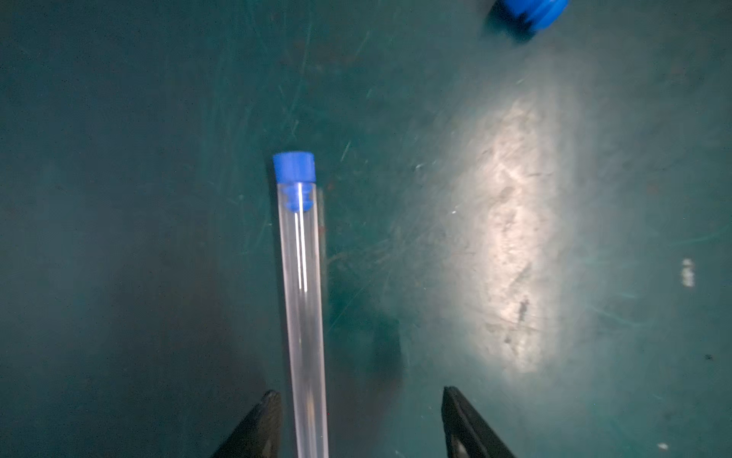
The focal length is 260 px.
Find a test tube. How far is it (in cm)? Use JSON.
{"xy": [293, 164], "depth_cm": 9.6}
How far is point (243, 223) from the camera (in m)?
0.108
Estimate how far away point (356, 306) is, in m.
0.112
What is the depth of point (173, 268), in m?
0.111
